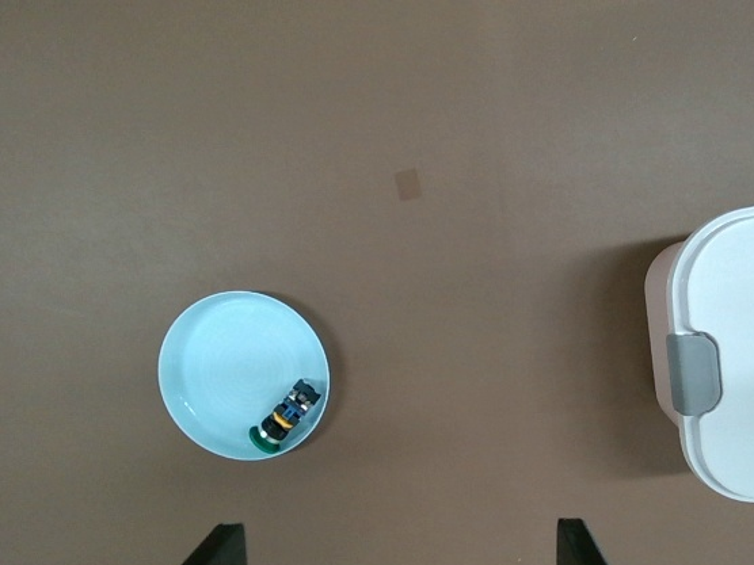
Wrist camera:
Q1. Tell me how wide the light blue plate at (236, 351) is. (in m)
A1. About 0.186 m.

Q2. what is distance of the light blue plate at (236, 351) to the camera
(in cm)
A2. About 57.1 cm.

